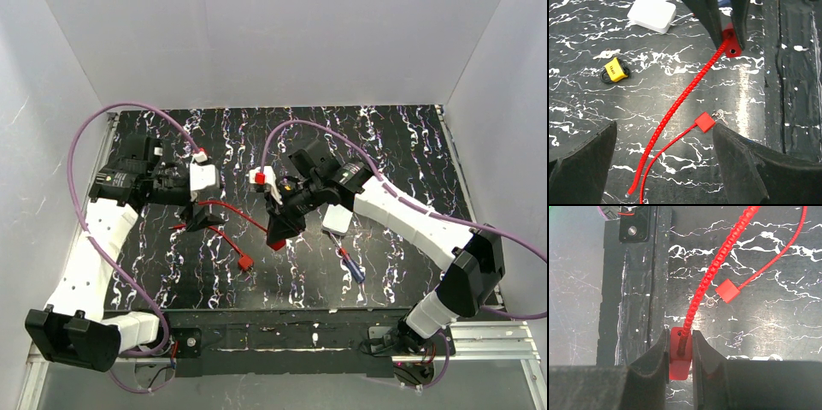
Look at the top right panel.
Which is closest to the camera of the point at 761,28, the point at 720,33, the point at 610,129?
the point at 610,129

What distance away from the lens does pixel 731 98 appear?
403 mm

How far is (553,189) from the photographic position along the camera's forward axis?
0.202 ft

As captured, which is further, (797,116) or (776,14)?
(776,14)

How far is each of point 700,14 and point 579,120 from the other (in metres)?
0.386

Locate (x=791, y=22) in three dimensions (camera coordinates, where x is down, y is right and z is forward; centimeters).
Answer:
(-17.6, 23.3, 43.2)

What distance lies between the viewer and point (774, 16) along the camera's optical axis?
0.439 m

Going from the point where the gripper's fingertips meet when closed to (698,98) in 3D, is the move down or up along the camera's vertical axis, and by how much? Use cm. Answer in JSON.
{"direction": "up", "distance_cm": 2.7}

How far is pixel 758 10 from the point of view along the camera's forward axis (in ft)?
1.451

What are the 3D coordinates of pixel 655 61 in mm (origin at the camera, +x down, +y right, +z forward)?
(-95, -73, 434)

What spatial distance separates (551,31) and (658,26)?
0.317 m

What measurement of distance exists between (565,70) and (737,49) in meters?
0.438

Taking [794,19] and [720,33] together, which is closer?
[720,33]

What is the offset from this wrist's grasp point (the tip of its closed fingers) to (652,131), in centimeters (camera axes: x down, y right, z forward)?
(4.6, -5.5, 25.1)

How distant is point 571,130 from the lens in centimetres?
41.2

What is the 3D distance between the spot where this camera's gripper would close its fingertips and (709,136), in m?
0.255

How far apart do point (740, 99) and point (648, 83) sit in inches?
8.07

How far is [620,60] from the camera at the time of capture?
41.7cm

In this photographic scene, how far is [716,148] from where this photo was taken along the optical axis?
14.0cm

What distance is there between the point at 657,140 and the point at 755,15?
0.360 m

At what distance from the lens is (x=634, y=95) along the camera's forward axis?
1.376 ft

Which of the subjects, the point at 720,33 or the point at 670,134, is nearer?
the point at 720,33

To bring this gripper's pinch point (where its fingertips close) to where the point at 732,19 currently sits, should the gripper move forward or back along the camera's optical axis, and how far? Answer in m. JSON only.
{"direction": "forward", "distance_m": 0.022}

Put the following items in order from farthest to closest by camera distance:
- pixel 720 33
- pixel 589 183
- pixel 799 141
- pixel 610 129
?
pixel 799 141 → pixel 720 33 → pixel 610 129 → pixel 589 183

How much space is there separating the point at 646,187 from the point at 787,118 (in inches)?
12.62

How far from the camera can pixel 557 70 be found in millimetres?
450

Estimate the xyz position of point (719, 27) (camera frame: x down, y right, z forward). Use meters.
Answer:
(-0.073, 0.033, 0.185)
